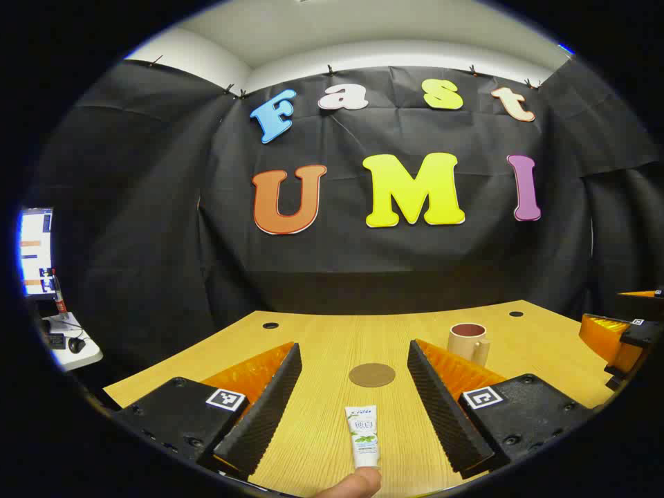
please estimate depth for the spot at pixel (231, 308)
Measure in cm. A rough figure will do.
~78 centimetres
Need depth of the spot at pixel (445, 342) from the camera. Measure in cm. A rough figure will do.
~44 centimetres
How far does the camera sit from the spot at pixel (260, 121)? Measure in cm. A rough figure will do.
~83 centimetres
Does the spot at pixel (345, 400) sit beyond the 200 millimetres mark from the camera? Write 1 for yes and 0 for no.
1
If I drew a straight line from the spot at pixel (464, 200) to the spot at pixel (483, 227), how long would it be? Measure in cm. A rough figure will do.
~13 centimetres
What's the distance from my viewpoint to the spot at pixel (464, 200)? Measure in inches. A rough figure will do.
~26 inches
